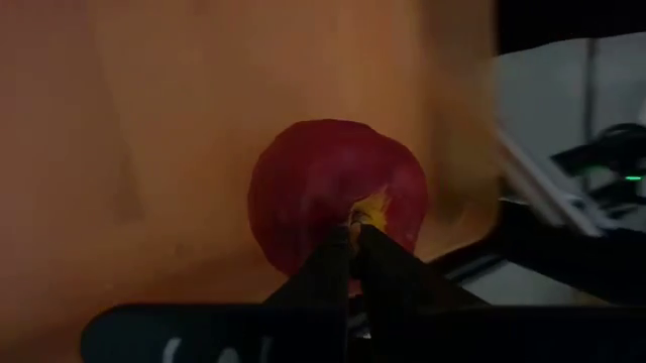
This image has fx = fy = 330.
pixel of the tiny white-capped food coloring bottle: Not in this picture
